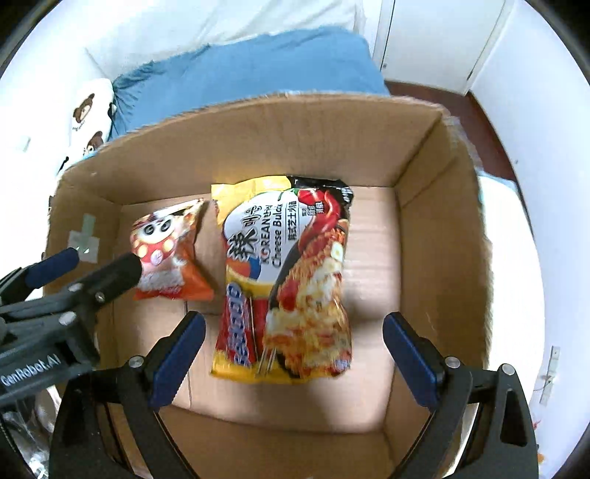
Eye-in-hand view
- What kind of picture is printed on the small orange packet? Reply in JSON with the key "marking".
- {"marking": "a cartoon character's face"}
- Estimate depth: the spot located at (288, 279).
- 0.173 m
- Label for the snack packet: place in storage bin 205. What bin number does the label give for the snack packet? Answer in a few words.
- Bin 205
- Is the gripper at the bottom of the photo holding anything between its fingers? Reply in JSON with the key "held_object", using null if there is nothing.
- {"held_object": null}
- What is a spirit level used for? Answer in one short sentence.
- A spirit level is used to check whether a surface is level or upright.
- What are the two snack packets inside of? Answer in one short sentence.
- They are inside an open cardboard box.
